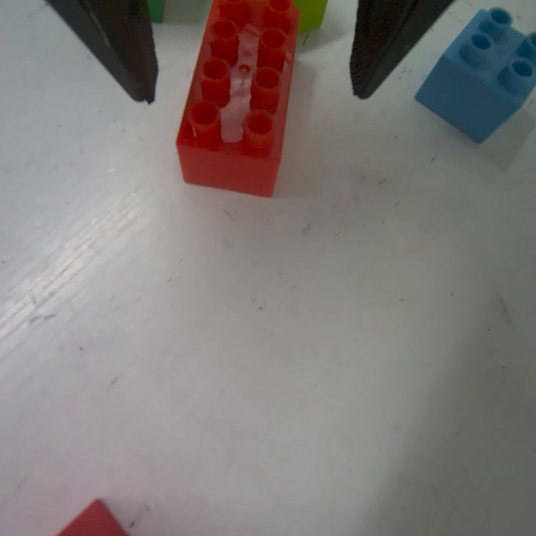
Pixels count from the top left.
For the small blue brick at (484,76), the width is 3 cm.
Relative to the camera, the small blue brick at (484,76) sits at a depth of 11 cm.
